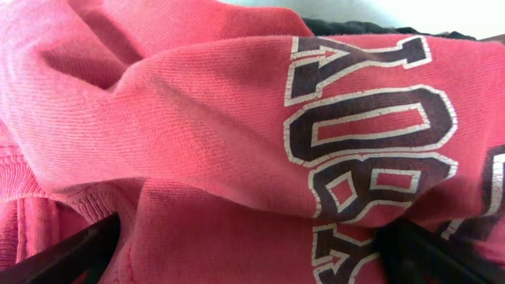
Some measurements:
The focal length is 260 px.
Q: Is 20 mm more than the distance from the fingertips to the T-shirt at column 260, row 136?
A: no
